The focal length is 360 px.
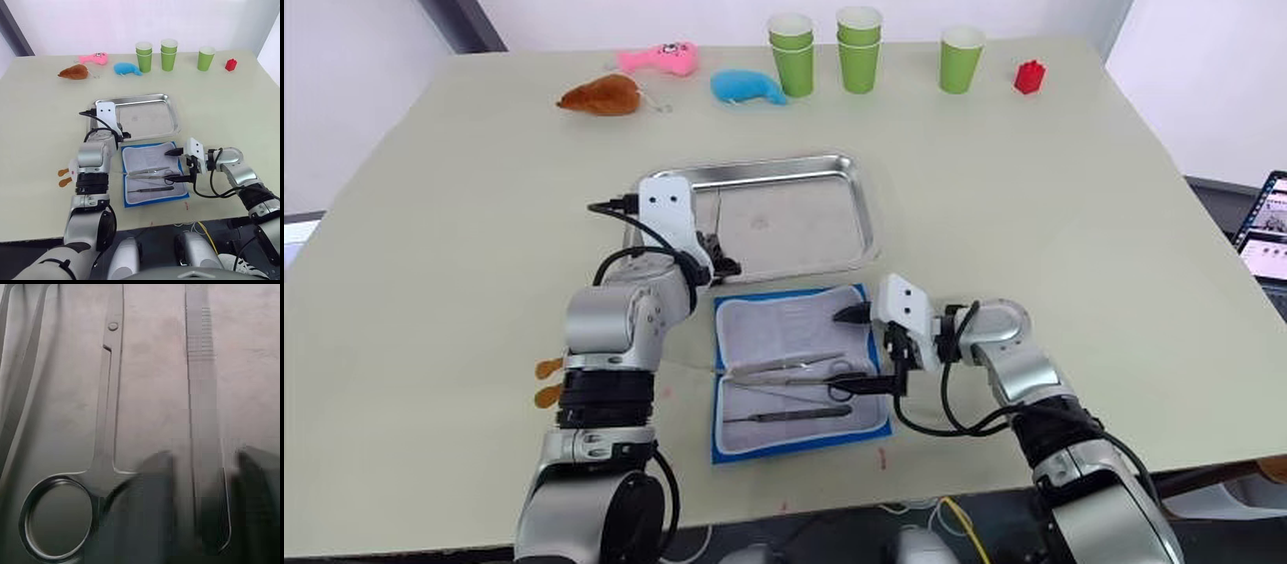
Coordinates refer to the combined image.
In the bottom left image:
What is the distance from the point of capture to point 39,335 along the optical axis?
135mm

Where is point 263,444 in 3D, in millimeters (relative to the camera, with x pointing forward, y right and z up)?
(107, 37, -6)

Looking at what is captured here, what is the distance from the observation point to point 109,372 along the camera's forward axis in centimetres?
12.4

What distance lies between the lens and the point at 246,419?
0.11 m

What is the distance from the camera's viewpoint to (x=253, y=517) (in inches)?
3.56

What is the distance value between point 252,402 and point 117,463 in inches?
1.85

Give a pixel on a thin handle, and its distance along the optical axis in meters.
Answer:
[206, 414], 0.112 meters

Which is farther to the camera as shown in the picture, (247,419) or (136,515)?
(247,419)

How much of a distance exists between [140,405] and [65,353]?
36mm

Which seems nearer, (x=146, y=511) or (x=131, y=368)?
(x=146, y=511)

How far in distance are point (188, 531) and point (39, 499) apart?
43mm

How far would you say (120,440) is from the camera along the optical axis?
0.367ft

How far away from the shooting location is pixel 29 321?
13.8cm

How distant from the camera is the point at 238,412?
11.2 centimetres

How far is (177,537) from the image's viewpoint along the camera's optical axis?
9.6 centimetres

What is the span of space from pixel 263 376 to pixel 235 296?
3.4 centimetres

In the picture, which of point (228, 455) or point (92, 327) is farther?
point (92, 327)

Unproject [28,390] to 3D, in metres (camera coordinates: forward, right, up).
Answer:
(0.125, -0.037, 0.011)
